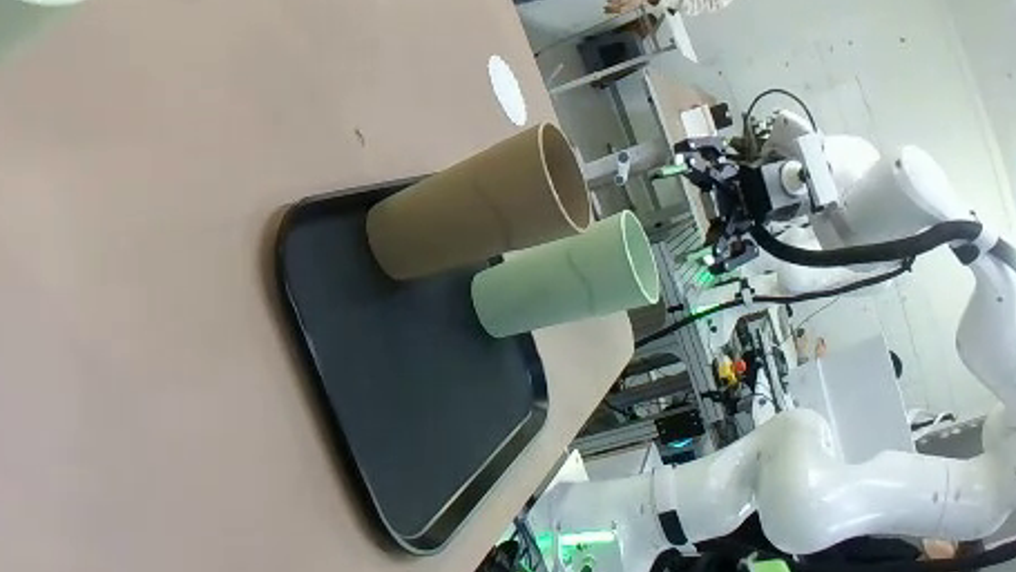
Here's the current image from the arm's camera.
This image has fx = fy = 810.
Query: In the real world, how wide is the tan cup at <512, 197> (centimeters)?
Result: 7.1
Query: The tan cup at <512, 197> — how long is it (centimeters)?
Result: 17.4
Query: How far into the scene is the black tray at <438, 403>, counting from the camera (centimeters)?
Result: 64.3
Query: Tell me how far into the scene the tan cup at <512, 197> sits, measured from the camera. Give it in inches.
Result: 21.7
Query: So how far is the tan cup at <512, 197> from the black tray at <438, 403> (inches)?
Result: 7.4
